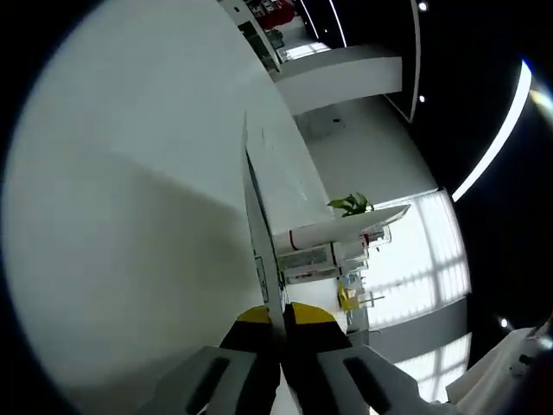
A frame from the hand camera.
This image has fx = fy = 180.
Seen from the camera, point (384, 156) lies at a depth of two hundred fifty centimetres.
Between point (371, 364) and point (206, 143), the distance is twenty centimetres.
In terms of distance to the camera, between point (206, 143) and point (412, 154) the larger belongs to point (412, 154).
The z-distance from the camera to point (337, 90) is two hundred eight centimetres.
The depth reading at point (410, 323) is one hundred seventy-six centimetres.
